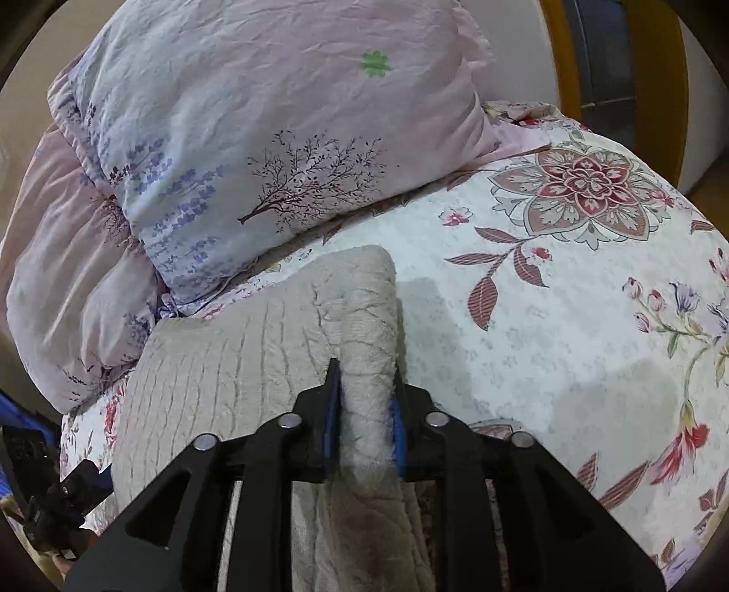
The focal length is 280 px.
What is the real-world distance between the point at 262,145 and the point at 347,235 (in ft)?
0.37

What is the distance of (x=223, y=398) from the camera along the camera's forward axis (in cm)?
14.5

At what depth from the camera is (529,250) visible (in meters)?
0.17

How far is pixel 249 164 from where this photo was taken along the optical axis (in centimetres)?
19.7

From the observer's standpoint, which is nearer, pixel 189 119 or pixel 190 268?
pixel 189 119

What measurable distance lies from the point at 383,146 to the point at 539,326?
17.7 centimetres

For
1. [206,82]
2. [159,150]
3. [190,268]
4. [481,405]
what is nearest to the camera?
[481,405]

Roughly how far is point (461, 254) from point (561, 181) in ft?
0.45

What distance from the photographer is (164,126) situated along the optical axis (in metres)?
0.16

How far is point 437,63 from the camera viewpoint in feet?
0.55

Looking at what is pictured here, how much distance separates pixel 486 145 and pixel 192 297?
364mm

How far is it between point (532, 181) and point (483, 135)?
0.07m

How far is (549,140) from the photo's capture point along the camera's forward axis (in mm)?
231

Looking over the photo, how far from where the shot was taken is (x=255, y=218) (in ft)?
0.77

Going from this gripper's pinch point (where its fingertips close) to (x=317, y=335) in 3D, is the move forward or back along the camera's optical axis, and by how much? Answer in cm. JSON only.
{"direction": "forward", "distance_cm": 2.4}

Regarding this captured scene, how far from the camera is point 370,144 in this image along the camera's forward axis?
0.20 metres

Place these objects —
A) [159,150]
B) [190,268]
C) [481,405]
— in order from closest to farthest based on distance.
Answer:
1. [481,405]
2. [159,150]
3. [190,268]

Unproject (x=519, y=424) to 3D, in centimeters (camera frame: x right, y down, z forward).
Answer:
(7.7, 6.3, 11.2)

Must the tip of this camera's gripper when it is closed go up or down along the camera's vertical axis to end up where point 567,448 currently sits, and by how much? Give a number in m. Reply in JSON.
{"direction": "down", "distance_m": 0.037}

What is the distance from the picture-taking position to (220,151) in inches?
7.25

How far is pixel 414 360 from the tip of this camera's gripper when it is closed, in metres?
0.04

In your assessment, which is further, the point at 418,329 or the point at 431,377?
the point at 418,329

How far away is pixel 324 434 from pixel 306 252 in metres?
0.21

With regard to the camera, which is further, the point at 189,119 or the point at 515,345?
the point at 189,119

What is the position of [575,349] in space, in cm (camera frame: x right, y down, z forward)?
(11.7, 2.9, 11.9)

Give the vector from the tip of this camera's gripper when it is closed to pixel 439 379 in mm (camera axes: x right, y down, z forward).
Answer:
(41, 9, 16)

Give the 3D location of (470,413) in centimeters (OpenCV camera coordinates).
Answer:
(5.5, 6.0, 12.6)
